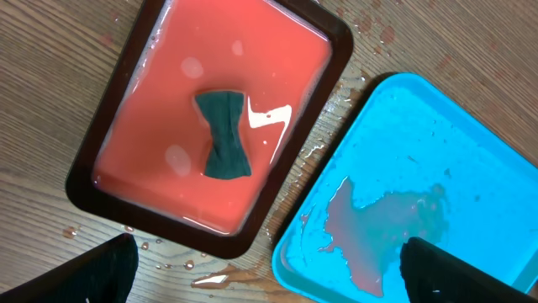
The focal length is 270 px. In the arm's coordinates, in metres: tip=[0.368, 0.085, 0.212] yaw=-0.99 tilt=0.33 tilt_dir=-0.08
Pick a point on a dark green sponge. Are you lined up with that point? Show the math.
Dark green sponge: at (224, 134)
Where the gripper would land: (230, 149)
Offset right in the image ≈ -0.005 m
Offset up in the image ≈ 0.015 m
Image right, in the arm's axes = (cos(yaw), sin(yaw)) = (cos(-0.99), sin(-0.99)) = (0.549, -0.836)
Image up, in the arm's axes = (-sin(yaw), cos(yaw)) = (0.836, 0.549)
Move = offset right × image right + offset up × image up = -0.005 × (0.549, -0.836) + 0.015 × (0.836, 0.549) = (0.010, 0.012) m
Target = tip + move = (0.368, 0.085) + (0.010, 0.012) = (0.378, 0.097) m
Length of the move = √(0.010² + 0.012²) = 0.016 m
Lined up (within 0.02 m)? 0.016 < 0.02, so yes
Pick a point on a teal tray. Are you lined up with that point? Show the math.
Teal tray: at (471, 126)
Where the gripper would land: (230, 149)
Offset right in the image ≈ 0.307 m
Offset up in the image ≈ 0.017 m
Image right, in the arm's axes = (cos(yaw), sin(yaw)) = (cos(-0.99), sin(-0.99)) = (0.549, -0.836)
Image up, in the arm's axes = (-sin(yaw), cos(yaw)) = (0.836, 0.549)
Move = offset right × image right + offset up × image up = 0.307 × (0.549, -0.836) + 0.017 × (0.836, 0.549) = (0.183, -0.247) m
Target = tip + move = (0.368, 0.085) + (0.183, -0.247) = (0.551, -0.162) m
Length of the move = √(0.183² + (-0.247)²) = 0.307 m
Lined up (within 0.02 m)? 0.307 ≥ 0.02, so no
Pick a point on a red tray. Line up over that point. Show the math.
Red tray: at (100, 126)
Where the gripper would land: (230, 149)
Offset right in the image ≈ -0.121 m
Offset up in the image ≈ 0.024 m
Image right, in the arm's axes = (cos(yaw), sin(yaw)) = (cos(-0.99), sin(-0.99)) = (0.549, -0.836)
Image up, in the arm's axes = (-sin(yaw), cos(yaw)) = (0.836, 0.549)
Move = offset right × image right + offset up × image up = -0.121 × (0.549, -0.836) + 0.024 × (0.836, 0.549) = (-0.046, 0.114) m
Target = tip + move = (0.368, 0.085) + (-0.046, 0.114) = (0.322, 0.199) m
Length of the move = √((-0.046)² + 0.114²) = 0.123 m
Lined up before moving (within 0.02 m)? 0.123 ≥ 0.02, so no
